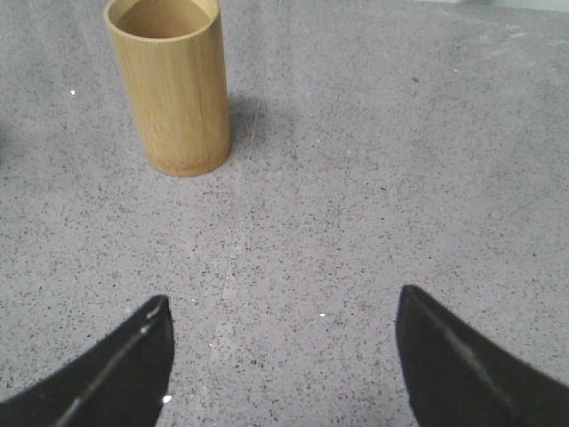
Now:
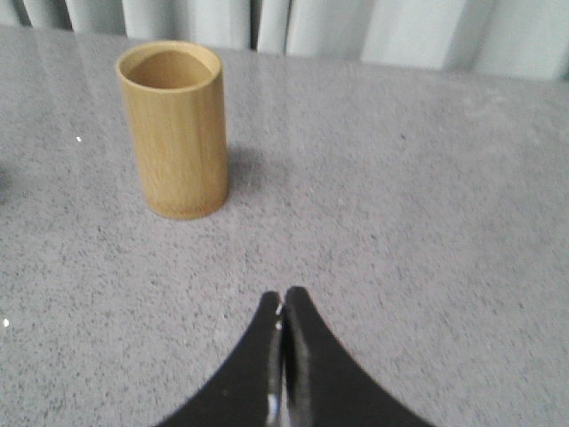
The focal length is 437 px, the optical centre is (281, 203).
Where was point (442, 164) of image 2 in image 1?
[456, 108]
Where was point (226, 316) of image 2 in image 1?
[234, 274]
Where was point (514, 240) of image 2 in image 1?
[530, 188]
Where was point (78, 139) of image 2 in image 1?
[72, 92]
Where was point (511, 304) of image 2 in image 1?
[525, 255]
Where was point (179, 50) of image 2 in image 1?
out of view
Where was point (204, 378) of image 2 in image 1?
[214, 336]
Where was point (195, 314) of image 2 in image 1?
[202, 273]
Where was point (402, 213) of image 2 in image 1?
[413, 163]
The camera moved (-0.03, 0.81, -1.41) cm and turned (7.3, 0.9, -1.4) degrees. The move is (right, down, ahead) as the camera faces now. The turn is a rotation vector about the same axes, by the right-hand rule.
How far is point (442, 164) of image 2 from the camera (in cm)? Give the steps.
In image 1: (456, 108)
Lens distortion: small
With the camera's turn undone = (456, 108) rotated by (-7.3, -0.9, 1.4) degrees = (446, 170)
Shift in y = 170 - 164 = 6 px, too small to triangulate
Estimated depth ≈ 48.5 cm
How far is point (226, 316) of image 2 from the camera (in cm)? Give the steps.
In image 1: (234, 274)
Lens distortion: small
With the camera's turn undone = (234, 274) rotated by (-7.3, -0.9, 1.4) degrees = (223, 332)
Shift in y = 332 - 316 = 16 px
Pixels from centre = 332 - 203 = 129 px
Depth = (focal length × move down - pixels from centre × move ahead) / shift = (437 × 0.81 - 129 × (-1.41)) / 16 = (353.97 - (-181.89)) / 16 = 535.86 / 16 = 33.5 cm
